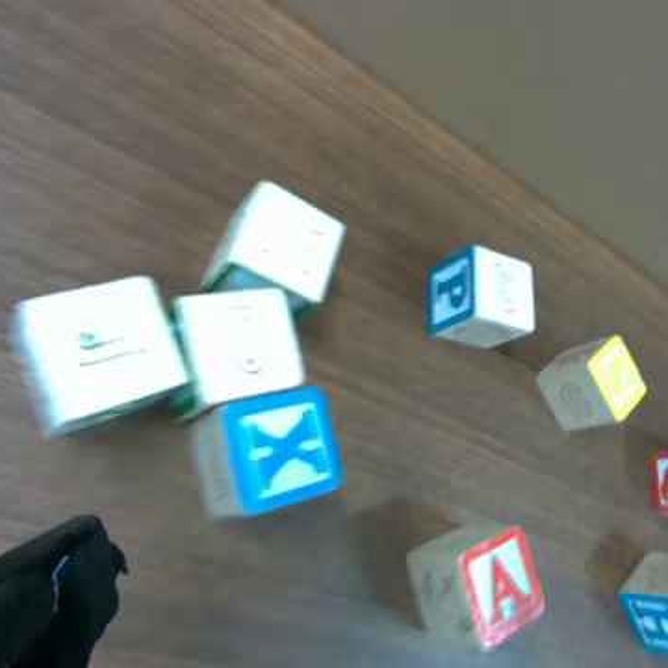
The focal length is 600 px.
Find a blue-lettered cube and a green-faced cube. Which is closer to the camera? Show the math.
Blue-lettered cube: pixel (264, 438), depth ≈ 16.2 cm
Green-faced cube: pixel (281, 242), depth ≈ 18.3 cm
Comparison: 16.2 < 18.3
Closer to the camera: blue-lettered cube
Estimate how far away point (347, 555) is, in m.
0.201
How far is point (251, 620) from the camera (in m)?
0.178
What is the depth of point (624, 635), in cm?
26.5
